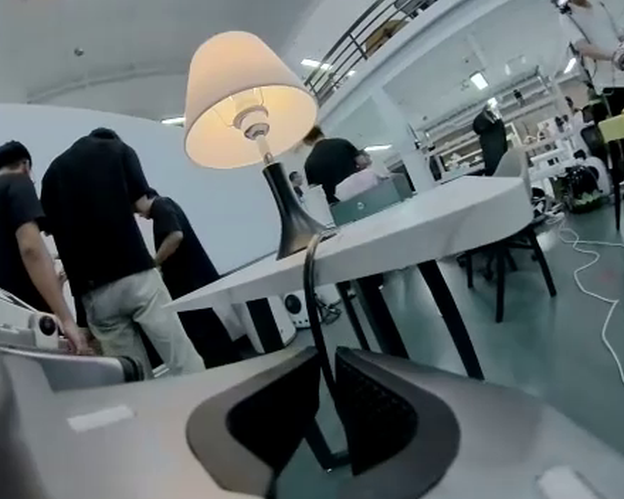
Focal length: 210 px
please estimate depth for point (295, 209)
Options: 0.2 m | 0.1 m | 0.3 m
0.3 m
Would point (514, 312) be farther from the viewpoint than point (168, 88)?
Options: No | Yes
No
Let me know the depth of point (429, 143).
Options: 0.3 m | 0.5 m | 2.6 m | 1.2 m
2.6 m
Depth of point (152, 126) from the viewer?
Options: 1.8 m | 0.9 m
1.8 m
